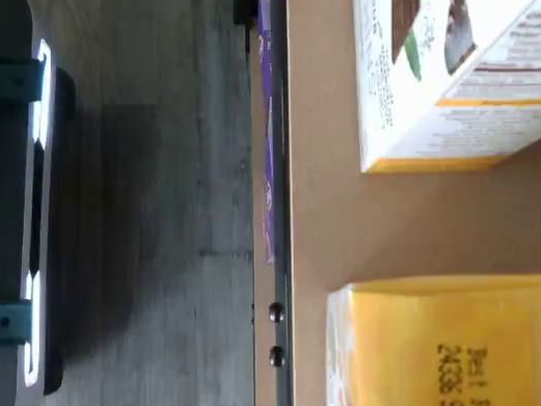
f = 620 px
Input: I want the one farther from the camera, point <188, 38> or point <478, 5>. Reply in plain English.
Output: The more distant is point <188, 38>.
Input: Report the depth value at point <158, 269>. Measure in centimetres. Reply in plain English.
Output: I'd say 99.2 centimetres.
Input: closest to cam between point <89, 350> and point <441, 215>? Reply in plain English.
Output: The nearer one is point <441, 215>.
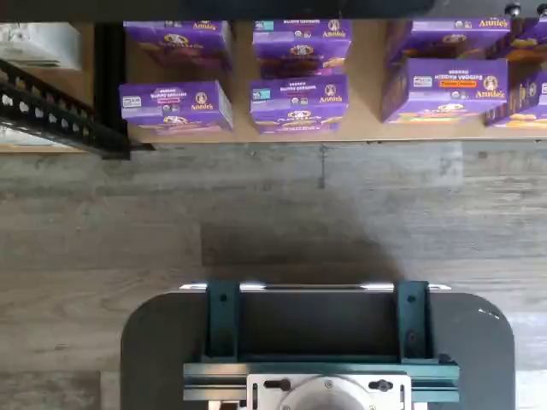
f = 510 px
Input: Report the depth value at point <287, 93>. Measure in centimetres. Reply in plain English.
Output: I'd say 73.8 centimetres.
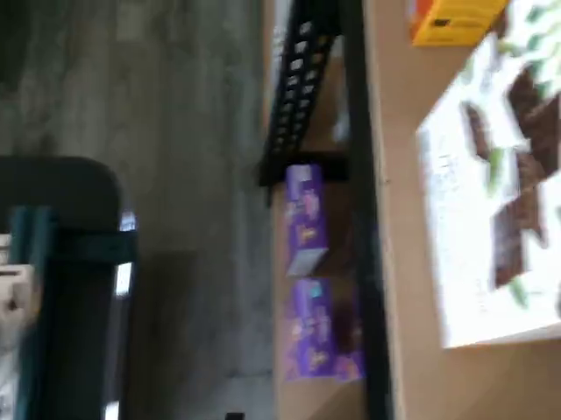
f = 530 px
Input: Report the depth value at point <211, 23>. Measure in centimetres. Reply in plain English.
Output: I'd say 127.8 centimetres.
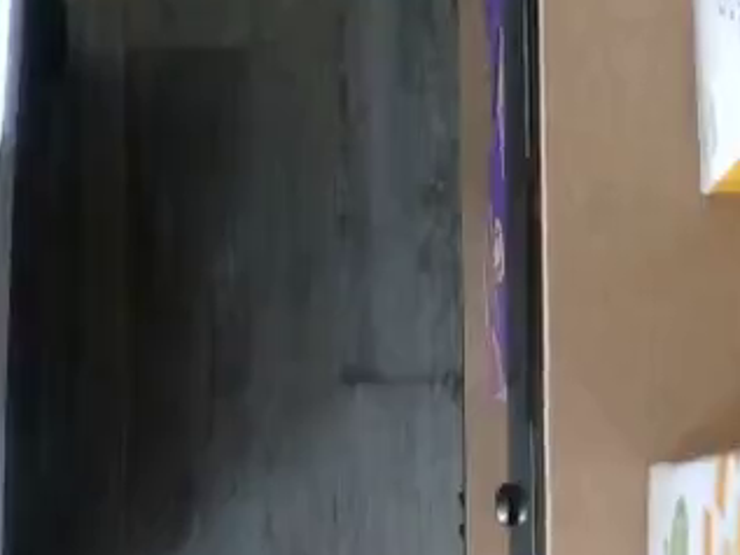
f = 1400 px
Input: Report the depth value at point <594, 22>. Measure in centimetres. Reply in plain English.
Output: I'd say 26.2 centimetres.
